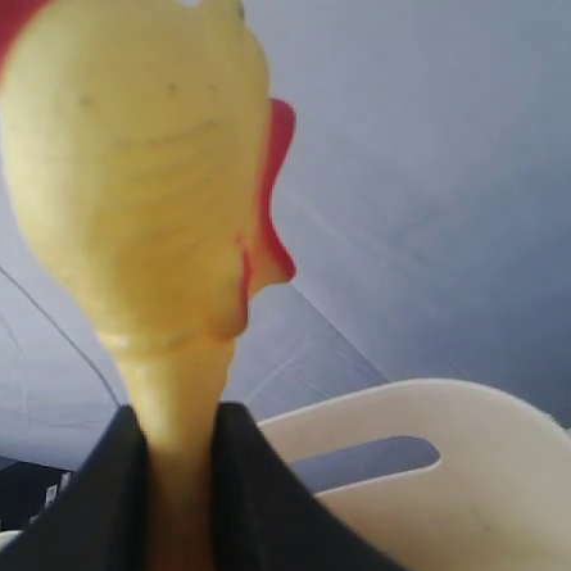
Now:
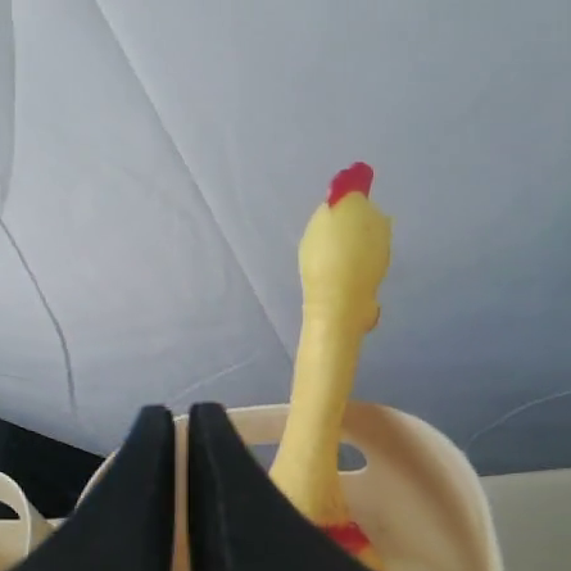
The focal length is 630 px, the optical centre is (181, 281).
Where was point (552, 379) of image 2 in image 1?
out of view
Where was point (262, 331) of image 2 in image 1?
[306, 317]
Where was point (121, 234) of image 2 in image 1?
hidden
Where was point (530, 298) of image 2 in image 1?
out of view
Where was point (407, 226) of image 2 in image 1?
[432, 154]
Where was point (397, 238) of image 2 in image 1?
[424, 170]
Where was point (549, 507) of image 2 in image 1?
out of view
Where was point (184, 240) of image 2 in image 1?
hidden
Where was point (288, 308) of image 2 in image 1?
[326, 284]
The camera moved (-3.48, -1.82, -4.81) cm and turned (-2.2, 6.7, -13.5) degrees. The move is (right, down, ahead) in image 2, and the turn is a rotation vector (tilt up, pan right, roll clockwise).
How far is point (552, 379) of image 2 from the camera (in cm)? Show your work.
Match in image 1: out of view, so can't triangulate
Estimated depth ≈ 48.9 cm
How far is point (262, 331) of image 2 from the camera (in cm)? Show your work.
Match in image 1: (306, 317)
Lens distortion: small
With the camera's turn undone = (306, 317) rotated by (2.2, -6.7, 13.5) degrees = (223, 312)
Disparity in x = 223 - 262 = -39 px
Pixels from centre = 223 - 181 = 42 px
Depth = (focal length × move right - pixels from centre × move ahead) / disparity = (630 × (-3.48) - 42 × (-4.81)) / (-39) = (-2192.4 - (-202.02)) / (-39) = -1990.38 / (-39) = 51.0 cm
